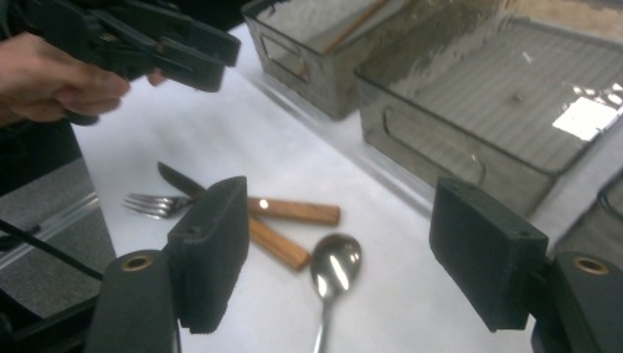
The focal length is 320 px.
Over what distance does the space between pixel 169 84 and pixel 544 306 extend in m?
0.454

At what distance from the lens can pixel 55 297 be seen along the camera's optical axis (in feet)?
3.408

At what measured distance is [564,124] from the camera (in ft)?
0.875

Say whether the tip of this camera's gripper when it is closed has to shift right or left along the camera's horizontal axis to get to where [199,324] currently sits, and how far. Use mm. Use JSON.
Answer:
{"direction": "left", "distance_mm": 33}

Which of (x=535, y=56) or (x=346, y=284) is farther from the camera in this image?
(x=535, y=56)

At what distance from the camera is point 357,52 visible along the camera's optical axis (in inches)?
10.87

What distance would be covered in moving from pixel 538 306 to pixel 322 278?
0.578 feet

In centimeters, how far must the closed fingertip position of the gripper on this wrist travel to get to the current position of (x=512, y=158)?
11.8

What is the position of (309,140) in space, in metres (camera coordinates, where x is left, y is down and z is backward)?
(0.001, -0.037, -0.315)

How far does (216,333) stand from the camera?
0.728ft

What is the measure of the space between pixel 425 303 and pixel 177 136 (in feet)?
0.985

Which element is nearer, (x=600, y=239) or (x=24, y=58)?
(x=600, y=239)

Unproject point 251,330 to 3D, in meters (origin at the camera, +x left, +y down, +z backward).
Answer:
(0.040, 0.105, -0.218)

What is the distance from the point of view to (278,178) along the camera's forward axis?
0.294m

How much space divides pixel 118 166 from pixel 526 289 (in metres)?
0.379

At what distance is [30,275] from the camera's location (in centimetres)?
110.2

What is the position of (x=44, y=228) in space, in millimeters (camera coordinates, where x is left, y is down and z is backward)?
(1004, 193, -1196)

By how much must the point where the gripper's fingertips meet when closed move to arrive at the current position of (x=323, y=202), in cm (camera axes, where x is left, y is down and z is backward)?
(-0.3, 1.2, -15.6)

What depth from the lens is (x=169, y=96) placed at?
0.406m

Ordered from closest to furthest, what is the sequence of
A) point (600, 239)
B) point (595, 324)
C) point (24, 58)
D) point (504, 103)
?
point (595, 324), point (600, 239), point (24, 58), point (504, 103)

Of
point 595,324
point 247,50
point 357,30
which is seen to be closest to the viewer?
point 595,324

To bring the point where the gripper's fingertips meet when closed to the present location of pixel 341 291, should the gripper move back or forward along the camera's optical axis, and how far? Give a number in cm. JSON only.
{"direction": "forward", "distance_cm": 11.0}

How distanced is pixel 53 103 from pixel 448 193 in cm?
30.5

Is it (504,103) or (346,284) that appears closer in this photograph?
(346,284)

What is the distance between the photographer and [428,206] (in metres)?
0.248

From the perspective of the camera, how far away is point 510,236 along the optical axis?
6.6 centimetres

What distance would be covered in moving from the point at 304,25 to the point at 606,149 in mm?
336
